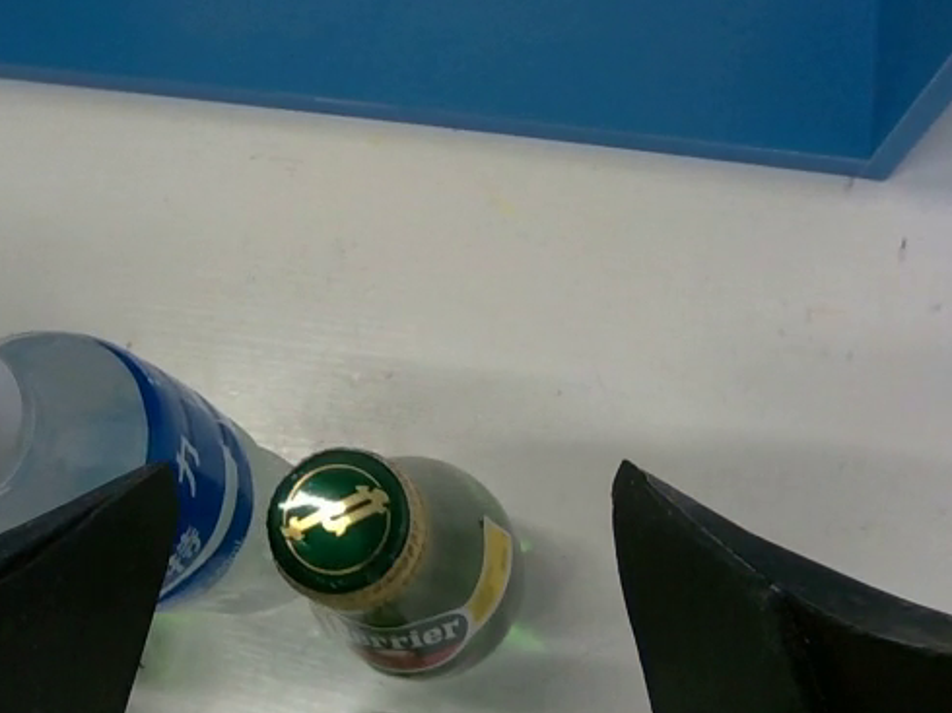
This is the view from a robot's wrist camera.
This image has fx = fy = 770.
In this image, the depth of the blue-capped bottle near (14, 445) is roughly 6 inches.
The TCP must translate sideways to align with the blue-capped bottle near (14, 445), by 3 inches to the left.
